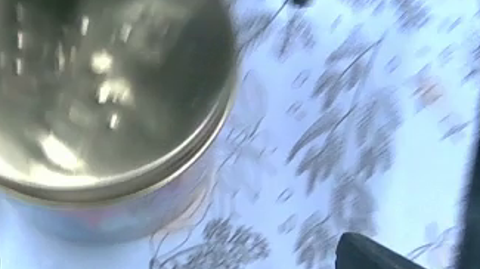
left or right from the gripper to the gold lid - Left
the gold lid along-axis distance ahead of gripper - 0.039 m
